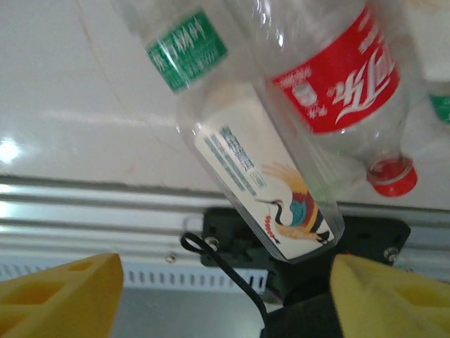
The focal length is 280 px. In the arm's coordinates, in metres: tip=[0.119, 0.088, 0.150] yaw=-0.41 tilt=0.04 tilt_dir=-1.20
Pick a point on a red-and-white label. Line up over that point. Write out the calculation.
Red-and-white label: pixel (350, 79)
Spot straight below the gripper: (223, 165)
Offset right in the picture: about 0.064 m
Offset up in the picture: about 0.049 m
Picture right, in the arm's axes = (cos(yaw), sin(yaw)) = (cos(-0.41), sin(-0.41)) = (0.917, -0.399)
Picture up, in the arm's axes = (-sin(yaw), cos(yaw)) = (0.399, 0.917)
Move = offset right * picture right + offset up * picture up = 0.064 * (0.917, -0.399) + 0.049 * (0.399, 0.917) = (0.078, 0.019) m
Target = tip + move = (0.119, 0.088) + (0.078, 0.019) = (0.197, 0.107) m
Distance to move = sqrt(0.078^2 + 0.019^2) = 0.080 m
Lined up to begin with (within 0.02 m)? 0.080 >= 0.02, so no
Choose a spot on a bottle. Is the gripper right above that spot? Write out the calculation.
Bottle: pixel (320, 51)
Spot straight below the gripper: (223, 165)
Offset right in the picture: about 0.048 m
Offset up in the picture: about 0.061 m
Picture right, in the arm's axes = (cos(yaw), sin(yaw)) = (cos(-0.41), sin(-0.41)) = (0.917, -0.399)
Picture up, in the arm's axes = (-sin(yaw), cos(yaw)) = (0.399, 0.917)
Move = offset right * picture right + offset up * picture up = 0.048 * (0.917, -0.399) + 0.061 * (0.399, 0.917) = (0.068, 0.037) m
Target = tip + move = (0.119, 0.088) + (0.068, 0.037) = (0.187, 0.125) m
Distance to move = sqrt(0.068^2 + 0.037^2) = 0.077 m
Lined up (within 0.02 m)? 0.077 >= 0.02, so no
